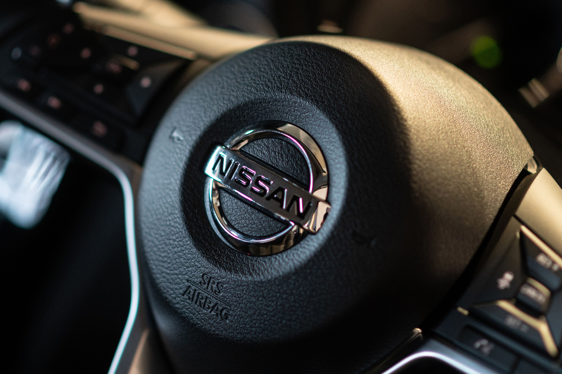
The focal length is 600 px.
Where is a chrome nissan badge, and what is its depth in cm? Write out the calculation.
Position in the image: (267, 189)
Opposite edges: (204, 171), (329, 207)
Apparent size = sqrt((329 - 204)^2 + (207 - 171)^2) = 130 px
Physical size ≈ 5.6 cm
Distance from the camera = focal length * physical size / apparent size = 600 * 5.6 / 130 = 25.8 cm
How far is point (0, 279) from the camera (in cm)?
35.4
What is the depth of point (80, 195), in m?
0.36
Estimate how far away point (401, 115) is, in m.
0.25
